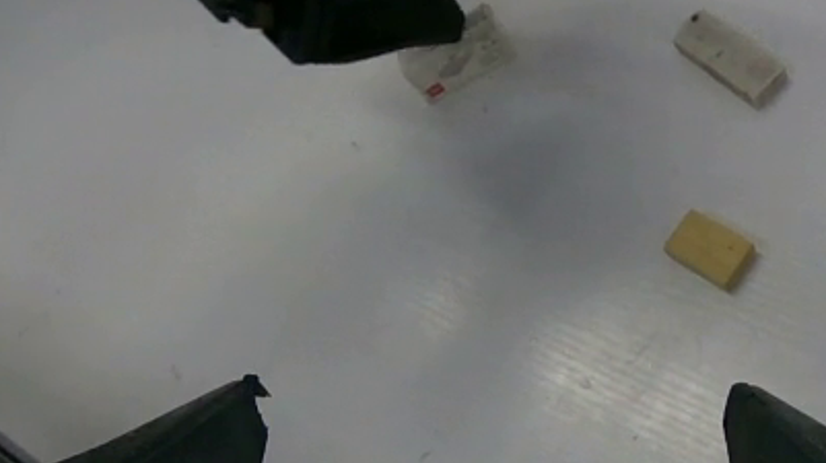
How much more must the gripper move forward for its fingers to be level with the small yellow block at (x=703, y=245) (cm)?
approx. 15.9 centimetres
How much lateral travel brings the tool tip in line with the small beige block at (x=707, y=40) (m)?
right 0.090 metres
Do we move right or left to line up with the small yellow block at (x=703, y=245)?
right
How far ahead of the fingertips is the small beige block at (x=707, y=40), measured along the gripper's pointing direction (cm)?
approx. 25.2 centimetres
